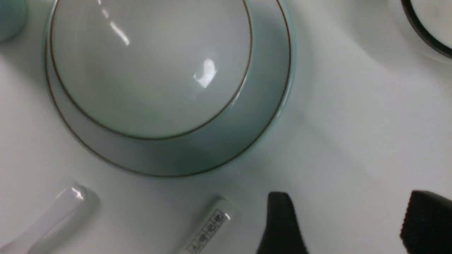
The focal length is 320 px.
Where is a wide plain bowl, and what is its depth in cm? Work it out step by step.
Pixel: (236, 98)
Endpoints: (49, 88), (289, 88)
Span in pixels = 289 − 49 = 240 px
True span ≈ 18.6 cm
Distance = focal length × true span / span in pixels = 320 × 18.6 / 240 = 24.8 cm
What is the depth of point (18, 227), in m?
0.260
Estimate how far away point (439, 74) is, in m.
0.259
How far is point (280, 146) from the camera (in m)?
0.261
